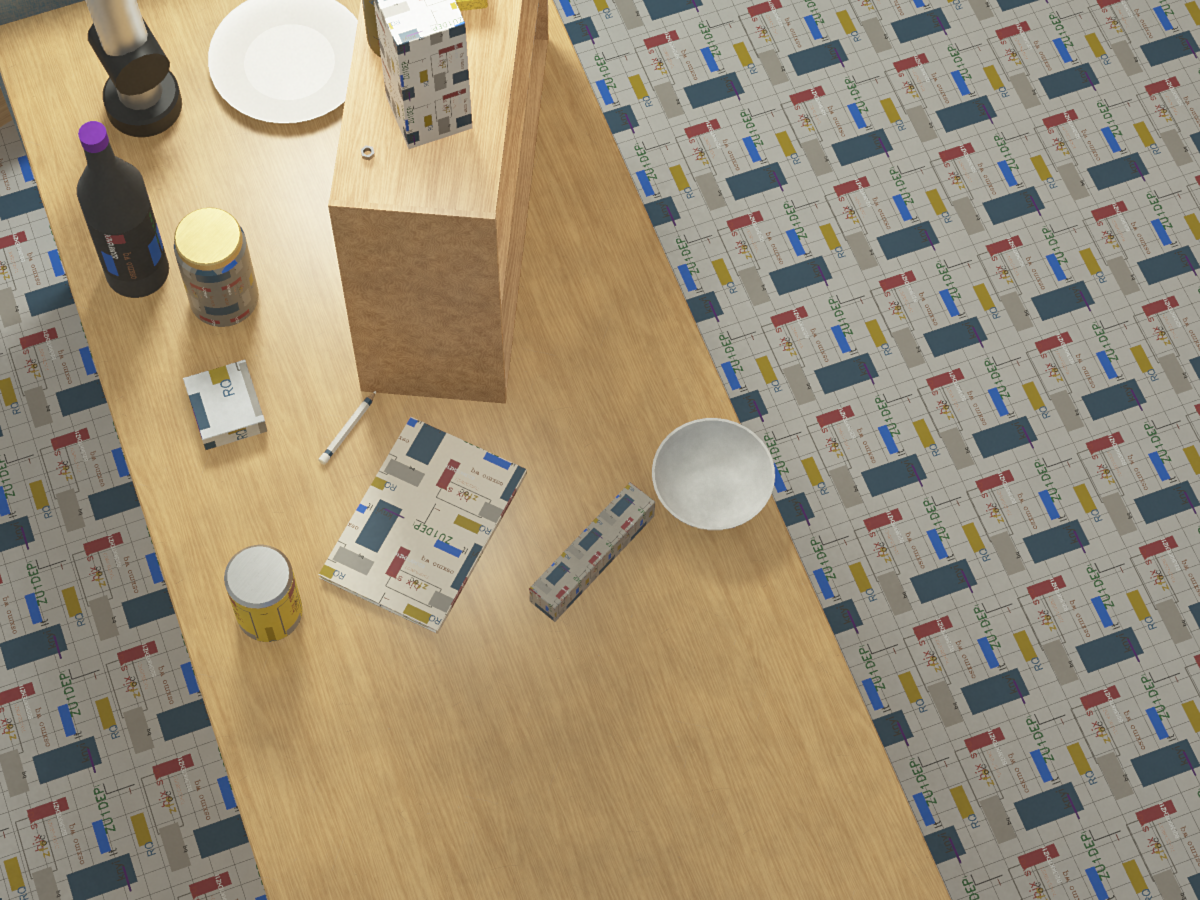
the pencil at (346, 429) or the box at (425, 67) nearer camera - the box
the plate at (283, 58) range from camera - 304 cm
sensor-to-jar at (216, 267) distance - 276 cm
